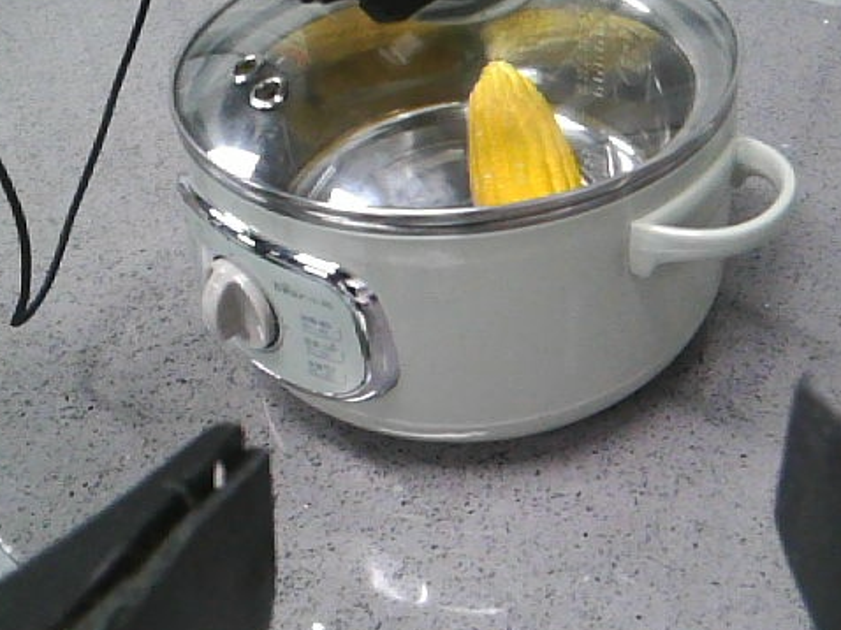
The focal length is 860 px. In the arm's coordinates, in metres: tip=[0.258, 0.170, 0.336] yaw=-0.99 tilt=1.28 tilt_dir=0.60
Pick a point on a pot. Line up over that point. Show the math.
Pot: pixel (475, 298)
Spot straight below the gripper: below the picture
Gap right in the picture ≈ -0.021 m
Gap up in the picture ≈ 0.158 m
Picture right, in the arm's axes = (cos(yaw), sin(yaw)) = (cos(-0.99), sin(-0.99)) = (0.549, -0.836)
Picture up, in the arm's axes = (-sin(yaw), cos(yaw)) = (0.836, 0.549)
Move = gap right * picture right + gap up * picture up = -0.021 * (0.549, -0.836) + 0.158 * (0.836, 0.549) = (0.121, 0.104) m
Goal = tip + move = (0.258, 0.170) + (0.121, 0.104) = (0.379, 0.274) m
Distance to move = sqrt(0.121^2 + 0.104^2) = 0.160 m
Lined up before moving (within 0.02 m)? 0.160 >= 0.02, so no
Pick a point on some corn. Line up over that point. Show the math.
Corn: pixel (518, 138)
Spot straight below the gripper: below the picture
Gap right in the picture ≈ -0.004 m
Gap up in the picture ≈ 0.273 m
Picture right, in the arm's axes = (cos(yaw), sin(yaw)) = (cos(-0.99), sin(-0.99)) = (0.549, -0.836)
Picture up, in the arm's axes = (-sin(yaw), cos(yaw)) = (0.836, 0.549)
Move = gap right * picture right + gap up * picture up = -0.004 * (0.549, -0.836) + 0.273 * (0.836, 0.549) = (0.226, 0.153) m
Goal = tip + move = (0.258, 0.170) + (0.226, 0.153) = (0.484, 0.323) m
Distance to move = sqrt(0.226^2 + 0.153^2) = 0.273 m
Lined up before moving (within 0.02 m)? 0.273 >= 0.02, so no
